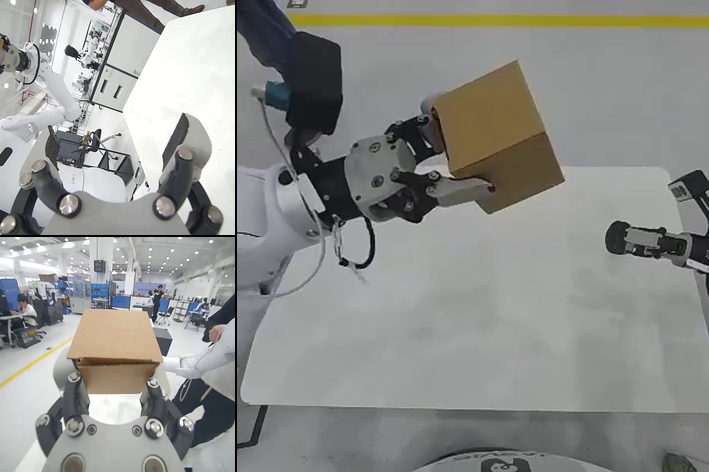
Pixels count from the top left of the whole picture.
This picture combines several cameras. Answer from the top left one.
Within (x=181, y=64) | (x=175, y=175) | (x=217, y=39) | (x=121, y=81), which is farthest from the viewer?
(x=121, y=81)

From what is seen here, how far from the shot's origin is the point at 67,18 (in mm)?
5396

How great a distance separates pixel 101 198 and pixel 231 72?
0.546 metres

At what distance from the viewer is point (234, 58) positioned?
289 millimetres

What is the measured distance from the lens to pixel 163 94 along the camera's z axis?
52.7cm

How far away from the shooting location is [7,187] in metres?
0.323

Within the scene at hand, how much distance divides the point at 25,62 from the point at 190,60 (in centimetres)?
55.1

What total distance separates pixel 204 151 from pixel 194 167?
12mm

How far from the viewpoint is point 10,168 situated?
1.160ft

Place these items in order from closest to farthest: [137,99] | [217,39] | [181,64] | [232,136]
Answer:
[232,136] → [217,39] → [181,64] → [137,99]

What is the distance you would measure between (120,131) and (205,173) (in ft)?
7.404

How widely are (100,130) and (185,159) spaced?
2264mm

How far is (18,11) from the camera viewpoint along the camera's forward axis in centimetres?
434.4

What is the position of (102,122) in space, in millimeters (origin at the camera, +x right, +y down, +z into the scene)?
(-476, 169, 3917)

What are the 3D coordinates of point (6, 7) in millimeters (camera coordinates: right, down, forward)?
(-3708, -3658, 3915)

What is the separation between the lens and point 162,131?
461mm

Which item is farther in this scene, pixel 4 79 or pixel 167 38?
pixel 4 79

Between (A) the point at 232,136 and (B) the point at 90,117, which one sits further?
(B) the point at 90,117

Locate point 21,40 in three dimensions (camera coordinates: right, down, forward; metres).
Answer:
(-3.889, -3.139, 5.036)

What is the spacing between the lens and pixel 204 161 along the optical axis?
0.076 m

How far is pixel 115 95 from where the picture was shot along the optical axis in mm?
1191

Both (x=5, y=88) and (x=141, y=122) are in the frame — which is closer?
(x=141, y=122)

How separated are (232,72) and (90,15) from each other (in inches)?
271.37
